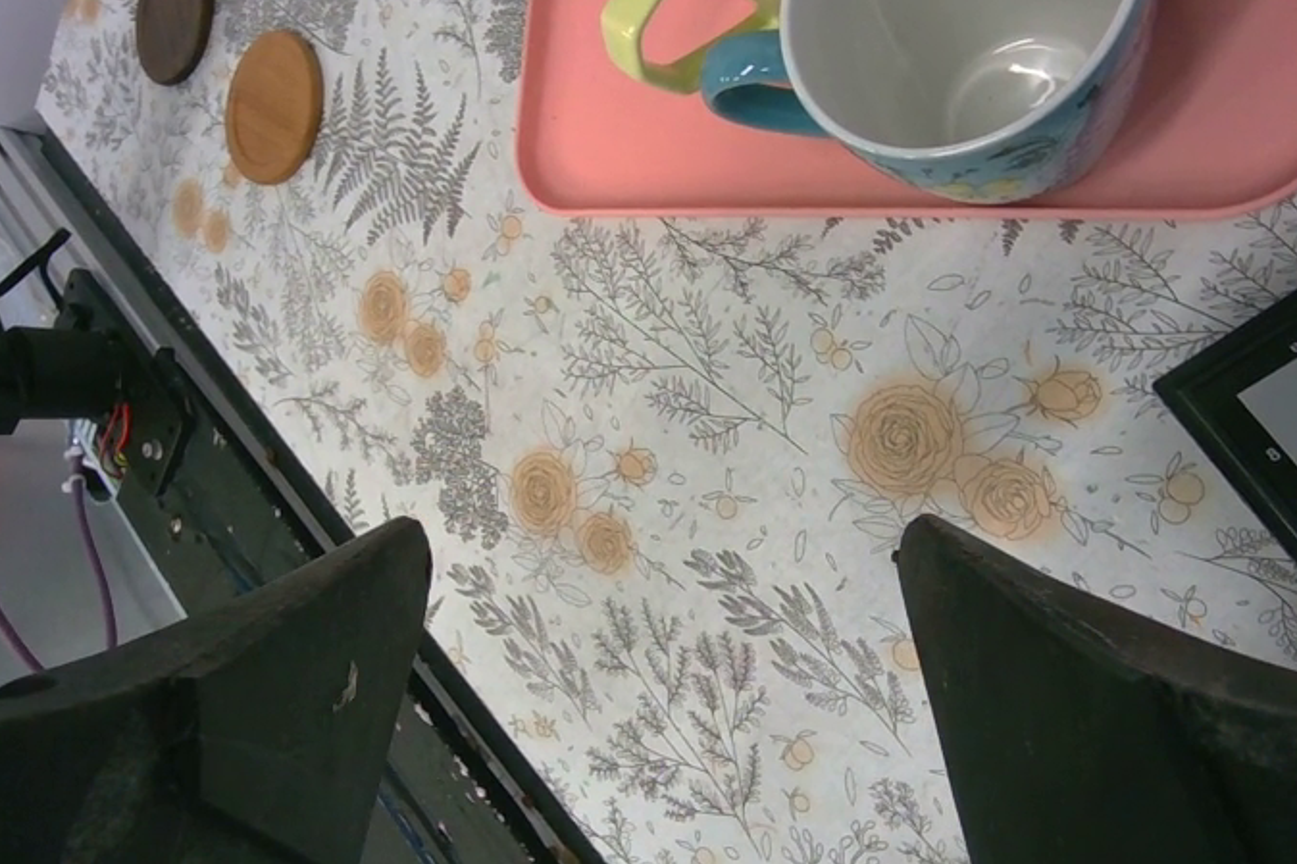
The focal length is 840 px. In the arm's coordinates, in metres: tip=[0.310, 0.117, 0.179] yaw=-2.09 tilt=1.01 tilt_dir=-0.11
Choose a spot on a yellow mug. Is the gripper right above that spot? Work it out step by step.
Yellow mug: pixel (634, 6)
Where the gripper would land: (930, 487)
Gap right in the picture ≈ -0.053 m
Gap up in the picture ≈ 0.141 m
Picture right, in the arm's axes = (cos(yaw), sin(yaw)) = (cos(-2.09), sin(-2.09)) = (-0.496, -0.868)
Picture up, in the arm's axes = (-sin(yaw), cos(yaw)) = (0.868, -0.496)
Move = gap right · picture right + gap up · picture up = -0.053 · (-0.496, -0.868) + 0.141 · (0.868, -0.496) = (0.149, -0.024) m
Target = tip + move = (0.310, 0.117) + (0.149, -0.024) = (0.459, 0.093) m
Distance to move = √(0.149² + (-0.024)²) = 0.151 m
Lined up (within 0.02 m)? 0.151 ≥ 0.02, so no
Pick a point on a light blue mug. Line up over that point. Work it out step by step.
Light blue mug: pixel (957, 64)
Where the gripper would land: (930, 487)
Gap right in the picture ≈ 0.017 m
Gap up in the picture ≈ 0.140 m
Picture right, in the arm's axes = (cos(yaw), sin(yaw)) = (cos(-2.09), sin(-2.09)) = (-0.496, -0.868)
Picture up, in the arm's axes = (-sin(yaw), cos(yaw)) = (0.868, -0.496)
Move = gap right · picture right + gap up · picture up = 0.017 · (-0.496, -0.868) + 0.140 · (0.868, -0.496) = (0.113, -0.084) m
Target = tip + move = (0.310, 0.117) + (0.113, -0.084) = (0.423, 0.033) m
Distance to move = √(0.113² + (-0.084)²) = 0.141 m
Lined up already (within 0.02 m)? 0.141 ≥ 0.02, so no
